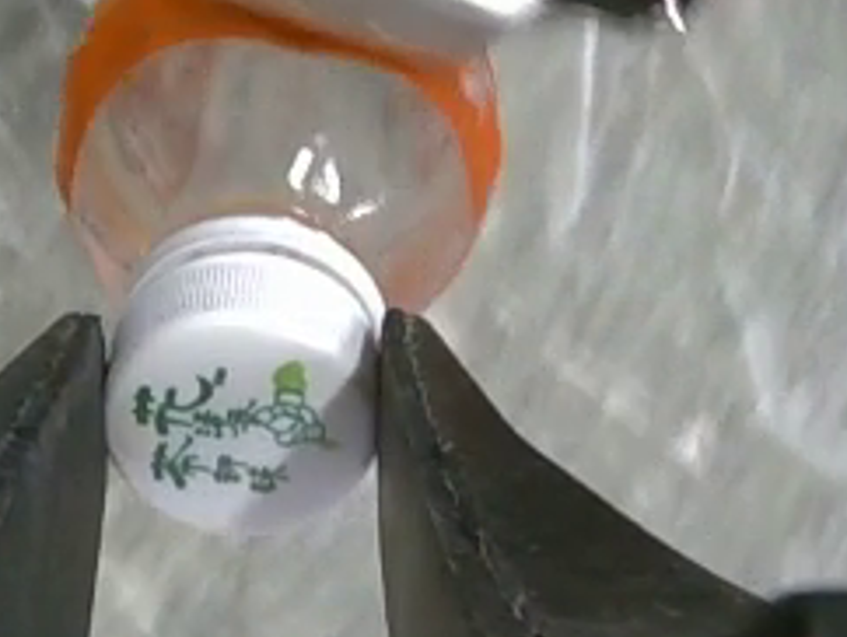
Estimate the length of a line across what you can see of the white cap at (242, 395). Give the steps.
Physical size ≈ 3.4 cm
Edges: (235, 533), (252, 219)
Apparent size = √((252 − 235)² + (533 − 219)²) = 314 px
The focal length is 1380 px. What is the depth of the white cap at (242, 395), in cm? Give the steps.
Distance from the camera = focal length × physical size / apparent size = 1380 × 3.4 / 314 = 14.9 cm
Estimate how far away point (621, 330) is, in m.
0.532
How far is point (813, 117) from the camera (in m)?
0.554
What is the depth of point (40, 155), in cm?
44.3
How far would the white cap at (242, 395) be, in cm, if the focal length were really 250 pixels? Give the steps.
Distance from the camera = focal length × physical size / apparent size = 250 × 3.4 / 314 = 2.7 cm
